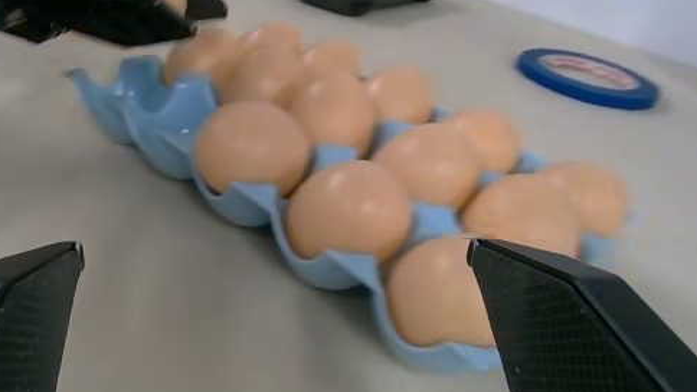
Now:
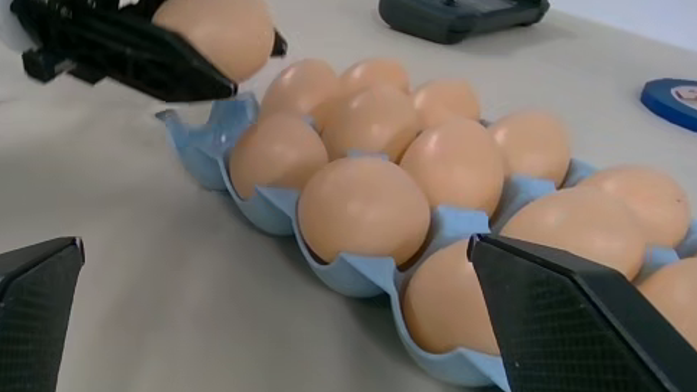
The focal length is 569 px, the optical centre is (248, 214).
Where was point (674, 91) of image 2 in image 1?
[543, 59]
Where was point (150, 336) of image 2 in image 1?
hidden
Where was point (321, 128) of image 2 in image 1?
[218, 84]
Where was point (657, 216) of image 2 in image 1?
[495, 150]
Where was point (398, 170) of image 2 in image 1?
[283, 114]
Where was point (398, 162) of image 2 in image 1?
[285, 109]
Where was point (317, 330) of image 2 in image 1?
[216, 253]
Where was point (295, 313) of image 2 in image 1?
[197, 241]
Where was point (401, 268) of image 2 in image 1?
[284, 196]
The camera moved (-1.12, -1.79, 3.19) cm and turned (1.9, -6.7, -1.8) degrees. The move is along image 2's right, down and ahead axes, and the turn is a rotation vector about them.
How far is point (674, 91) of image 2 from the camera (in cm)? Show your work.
In image 1: (543, 59)
Lens distortion: too large to triangulate
Estimated depth: about 45.8 cm
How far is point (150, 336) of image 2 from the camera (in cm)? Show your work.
In image 1: hidden, so can't triangulate
Estimated depth: about 19.6 cm
